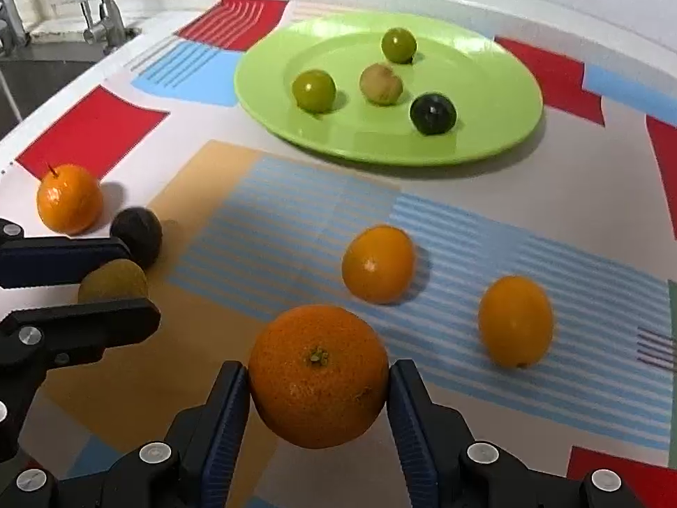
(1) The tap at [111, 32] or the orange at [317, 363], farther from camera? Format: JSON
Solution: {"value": "tap"}
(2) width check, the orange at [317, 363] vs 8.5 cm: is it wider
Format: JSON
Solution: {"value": false}
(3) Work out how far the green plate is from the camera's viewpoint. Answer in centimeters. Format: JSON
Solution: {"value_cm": 27.0}
